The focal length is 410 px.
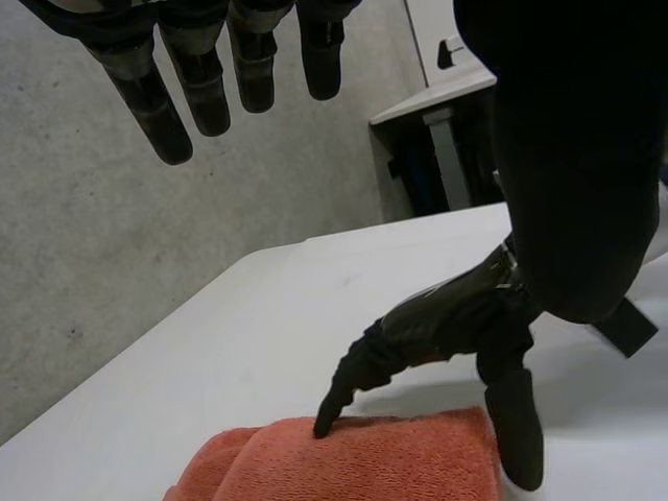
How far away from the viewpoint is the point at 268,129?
1.152 meters

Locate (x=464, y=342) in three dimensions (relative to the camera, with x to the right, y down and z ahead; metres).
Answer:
(0.081, 0.056, 0.256)

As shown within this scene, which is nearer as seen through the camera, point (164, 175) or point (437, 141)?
point (164, 175)

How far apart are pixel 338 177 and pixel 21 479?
3.919ft

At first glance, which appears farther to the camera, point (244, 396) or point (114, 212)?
point (114, 212)

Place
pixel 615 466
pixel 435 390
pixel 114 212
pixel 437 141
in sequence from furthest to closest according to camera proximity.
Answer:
pixel 437 141 → pixel 114 212 → pixel 435 390 → pixel 615 466

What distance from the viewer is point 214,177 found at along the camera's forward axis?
3.117 feet

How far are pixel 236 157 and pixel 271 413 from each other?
0.761 meters

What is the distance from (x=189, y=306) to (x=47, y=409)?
276 mm

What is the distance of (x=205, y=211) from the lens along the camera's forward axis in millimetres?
916

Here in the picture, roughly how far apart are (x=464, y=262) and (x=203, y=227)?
0.588m

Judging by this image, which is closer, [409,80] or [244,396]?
[244,396]

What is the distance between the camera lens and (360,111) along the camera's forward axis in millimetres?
1695

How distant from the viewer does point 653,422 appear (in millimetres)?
268

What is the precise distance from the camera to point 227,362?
534 mm

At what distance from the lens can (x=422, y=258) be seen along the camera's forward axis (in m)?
0.615

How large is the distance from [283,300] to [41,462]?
1.184ft

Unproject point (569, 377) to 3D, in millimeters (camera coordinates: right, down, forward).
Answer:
(188, 99, 326)

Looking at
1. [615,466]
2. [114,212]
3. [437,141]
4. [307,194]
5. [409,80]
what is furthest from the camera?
[409,80]

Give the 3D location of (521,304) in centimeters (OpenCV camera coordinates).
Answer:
(11.0, 3.0, 24.1)

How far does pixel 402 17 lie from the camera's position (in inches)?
91.88

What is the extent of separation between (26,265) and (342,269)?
1.570 feet

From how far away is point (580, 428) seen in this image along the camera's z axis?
0.927 ft
